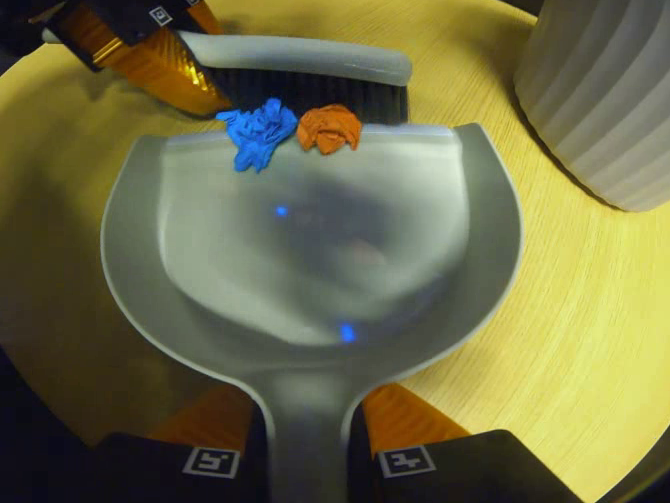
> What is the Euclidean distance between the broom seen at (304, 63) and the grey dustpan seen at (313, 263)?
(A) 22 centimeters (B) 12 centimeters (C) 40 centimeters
B
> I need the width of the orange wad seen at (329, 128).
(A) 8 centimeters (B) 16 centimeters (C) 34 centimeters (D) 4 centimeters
D
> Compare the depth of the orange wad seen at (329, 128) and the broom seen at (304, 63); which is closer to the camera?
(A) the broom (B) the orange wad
A
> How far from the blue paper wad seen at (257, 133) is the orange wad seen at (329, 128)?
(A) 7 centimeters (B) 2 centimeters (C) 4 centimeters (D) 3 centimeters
C
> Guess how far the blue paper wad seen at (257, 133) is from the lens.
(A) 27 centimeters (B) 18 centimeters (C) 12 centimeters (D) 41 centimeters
B
